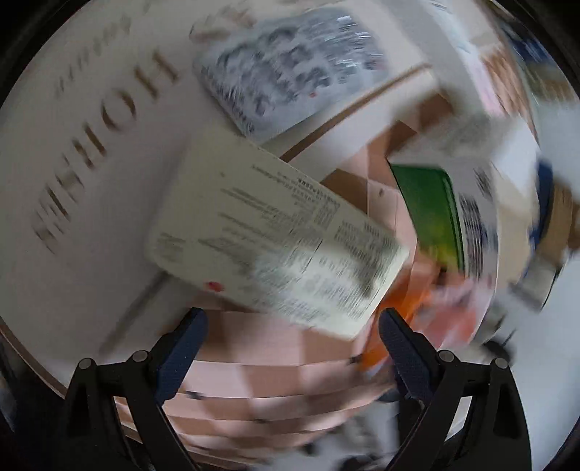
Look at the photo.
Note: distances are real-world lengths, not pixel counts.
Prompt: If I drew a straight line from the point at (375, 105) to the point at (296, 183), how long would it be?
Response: I get 106 millimeters.

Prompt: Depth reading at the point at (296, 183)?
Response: The point at (296, 183) sits about 138 millimeters away.

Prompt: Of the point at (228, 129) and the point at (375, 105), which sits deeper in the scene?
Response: That's the point at (375, 105).

